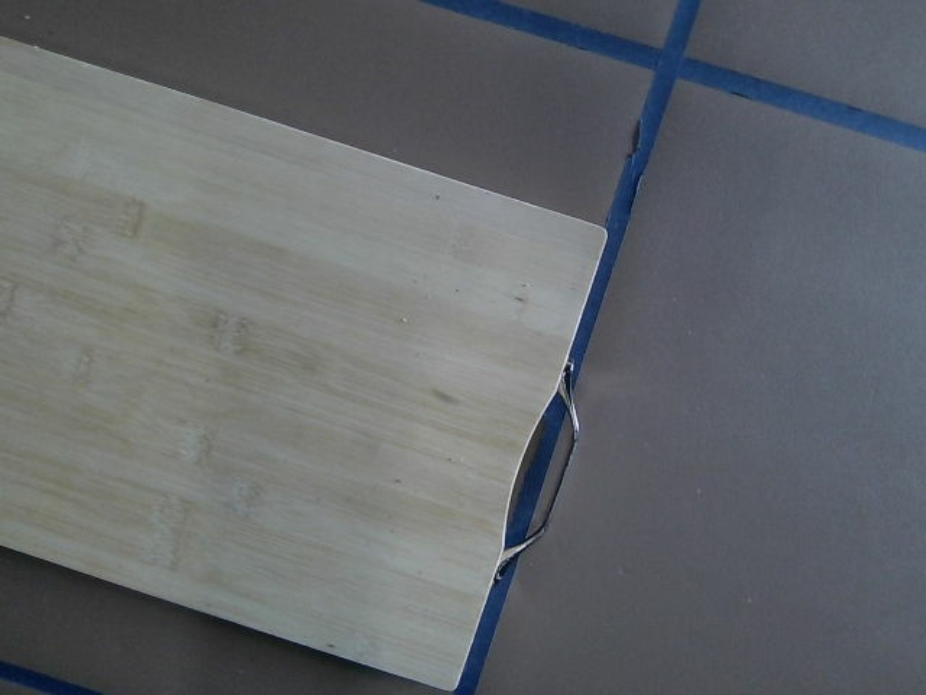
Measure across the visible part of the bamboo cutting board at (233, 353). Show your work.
Real size ≈ 24.0 cm
Opposite edges: (156, 595), (304, 133)
Size in the image = √((304 - 156)² + (595 - 133)²) = 485 px
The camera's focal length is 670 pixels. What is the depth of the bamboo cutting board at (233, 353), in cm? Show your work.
Distance = focal length × real size / size in the image = 670 × 24.0 / 485 = 33.2 cm
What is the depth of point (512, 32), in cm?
32.2
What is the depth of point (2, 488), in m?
0.34
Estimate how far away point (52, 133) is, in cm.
32.2
